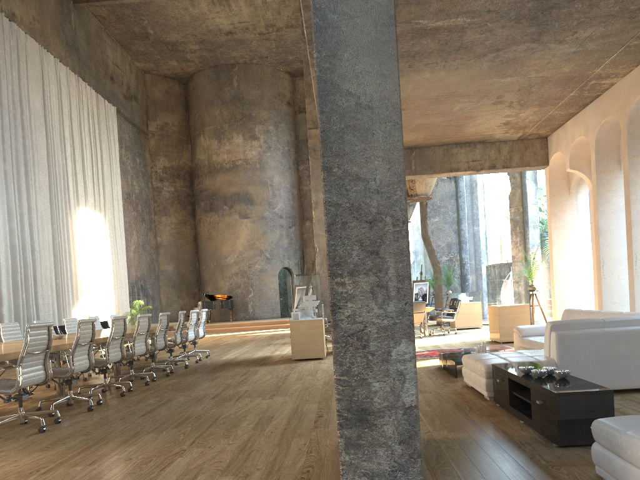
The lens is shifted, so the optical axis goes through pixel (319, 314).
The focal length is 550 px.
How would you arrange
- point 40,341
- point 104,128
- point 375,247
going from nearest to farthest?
point 375,247
point 40,341
point 104,128

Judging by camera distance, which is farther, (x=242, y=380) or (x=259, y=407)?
(x=242, y=380)

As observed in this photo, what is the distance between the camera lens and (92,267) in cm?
1768

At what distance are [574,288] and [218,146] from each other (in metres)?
18.0

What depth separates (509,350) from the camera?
9287 millimetres

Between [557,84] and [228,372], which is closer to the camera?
[557,84]

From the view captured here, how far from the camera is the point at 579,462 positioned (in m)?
3.31

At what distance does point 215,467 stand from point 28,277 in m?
12.5

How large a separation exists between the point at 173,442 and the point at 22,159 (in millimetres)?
12655

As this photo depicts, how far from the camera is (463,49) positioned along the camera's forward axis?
6.35 m

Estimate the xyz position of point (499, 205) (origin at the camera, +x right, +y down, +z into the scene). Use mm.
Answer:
(5882, -3567, 17979)

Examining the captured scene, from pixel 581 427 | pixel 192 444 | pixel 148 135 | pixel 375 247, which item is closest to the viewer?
pixel 375 247

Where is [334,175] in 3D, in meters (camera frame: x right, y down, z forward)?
(0.08, -0.74, 2.94)

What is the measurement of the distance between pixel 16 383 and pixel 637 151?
26.6 feet

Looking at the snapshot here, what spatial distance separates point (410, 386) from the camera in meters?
2.96

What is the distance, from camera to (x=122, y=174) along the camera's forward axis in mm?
21118

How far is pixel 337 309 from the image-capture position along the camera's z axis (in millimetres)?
2963

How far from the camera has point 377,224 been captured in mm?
2939

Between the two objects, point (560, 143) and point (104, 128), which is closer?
point (560, 143)

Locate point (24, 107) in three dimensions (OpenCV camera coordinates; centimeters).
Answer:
(-772, -539, 1433)

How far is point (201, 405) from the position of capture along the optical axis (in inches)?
235

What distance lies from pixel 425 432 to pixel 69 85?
1725 centimetres

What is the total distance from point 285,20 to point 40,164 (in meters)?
10.9
